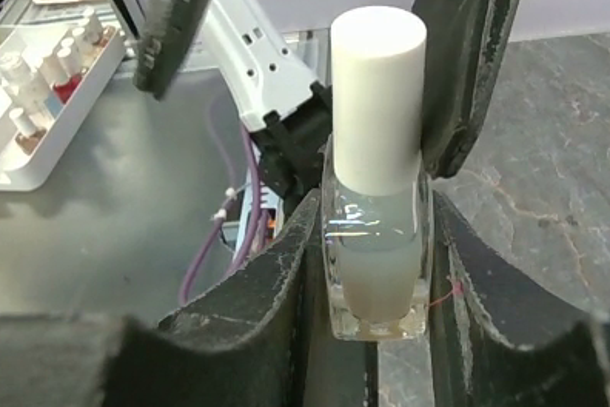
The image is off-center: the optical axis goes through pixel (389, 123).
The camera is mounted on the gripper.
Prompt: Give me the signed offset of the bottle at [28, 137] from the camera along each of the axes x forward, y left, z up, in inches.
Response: (26.6, 16.1, -0.7)

